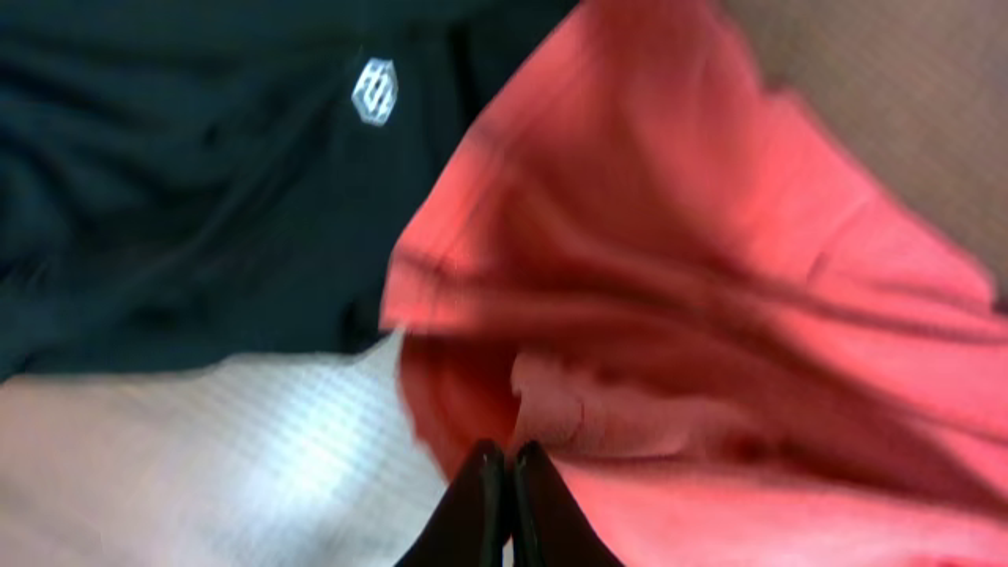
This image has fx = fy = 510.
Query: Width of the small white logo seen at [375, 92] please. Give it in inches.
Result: roughly 0.6 in
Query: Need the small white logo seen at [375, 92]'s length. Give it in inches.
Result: close to 0.9 in
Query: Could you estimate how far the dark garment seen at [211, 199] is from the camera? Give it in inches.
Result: It's roughly 8.1 in from the lens.
